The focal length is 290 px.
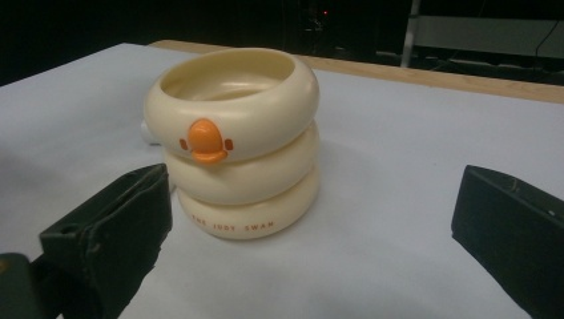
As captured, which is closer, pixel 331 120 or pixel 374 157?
pixel 374 157

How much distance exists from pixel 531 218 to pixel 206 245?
17.4cm

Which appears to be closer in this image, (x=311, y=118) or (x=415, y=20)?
(x=311, y=118)

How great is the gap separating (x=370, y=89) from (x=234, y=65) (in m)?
0.203

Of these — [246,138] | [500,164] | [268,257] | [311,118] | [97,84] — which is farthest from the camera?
[97,84]

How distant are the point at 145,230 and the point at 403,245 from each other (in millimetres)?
160

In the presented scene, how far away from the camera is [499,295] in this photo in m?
0.153

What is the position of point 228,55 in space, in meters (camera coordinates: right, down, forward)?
(-0.037, -0.072, 0.200)

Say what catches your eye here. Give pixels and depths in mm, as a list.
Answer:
- orange duck bill (205,141): 133 mm
- holder (240,145): 139 mm

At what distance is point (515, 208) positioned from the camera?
0.065m

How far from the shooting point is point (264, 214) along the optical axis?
0.566 ft

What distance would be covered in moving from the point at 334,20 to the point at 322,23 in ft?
0.263

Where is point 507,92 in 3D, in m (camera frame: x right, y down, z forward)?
(0.282, -0.083, 0.358)

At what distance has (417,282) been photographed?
163 mm

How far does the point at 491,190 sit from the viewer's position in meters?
0.070

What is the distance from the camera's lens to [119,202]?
0.067m

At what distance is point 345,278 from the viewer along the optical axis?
0.168 metres

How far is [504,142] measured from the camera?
25.1cm
